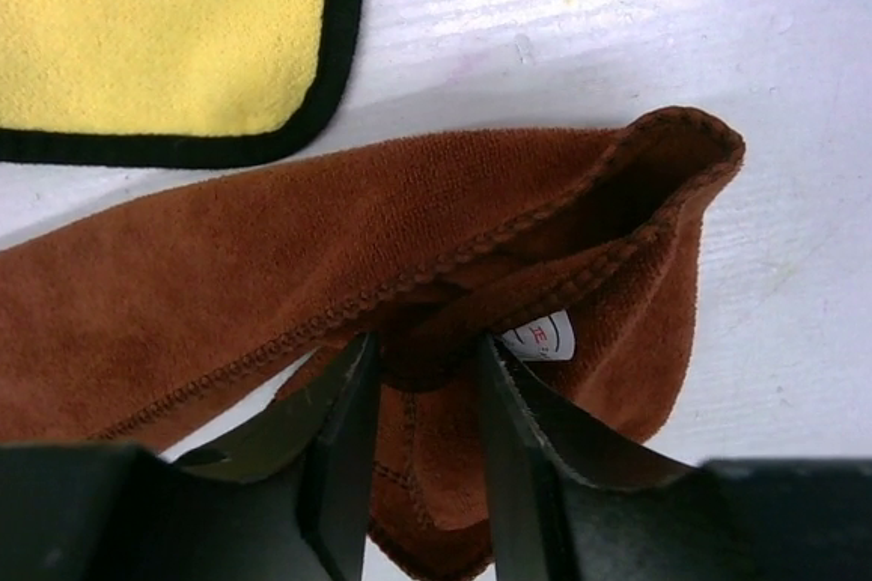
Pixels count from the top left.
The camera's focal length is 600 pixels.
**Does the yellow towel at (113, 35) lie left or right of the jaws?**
left

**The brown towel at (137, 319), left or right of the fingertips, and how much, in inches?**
3.3 inches left

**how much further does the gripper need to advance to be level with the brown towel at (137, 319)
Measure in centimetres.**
~1.7 centimetres

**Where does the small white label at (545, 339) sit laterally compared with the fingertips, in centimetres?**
2.8 centimetres right

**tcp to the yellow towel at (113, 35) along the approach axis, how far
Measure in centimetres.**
~7.5 centimetres

